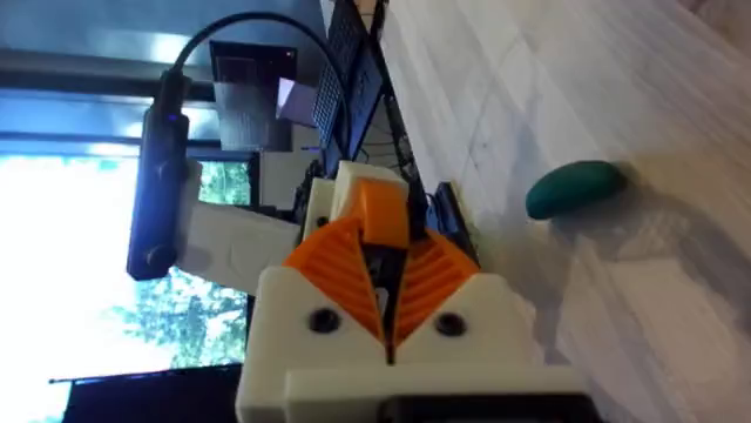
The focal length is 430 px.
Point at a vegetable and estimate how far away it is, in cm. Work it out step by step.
Position in the image: (574, 187)
Endpoints: (563, 166), (582, 208)
Size in pixels = √((582 − 563)² + (208 − 166)²) = 46 px
True size ≈ 3.0 cm
Depth = focal length × true size ÷ size in pixels = 430 × 3.0 ÷ 46 = 28.0 cm
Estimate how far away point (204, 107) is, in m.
2.803
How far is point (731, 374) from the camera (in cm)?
21.1
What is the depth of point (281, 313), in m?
0.142
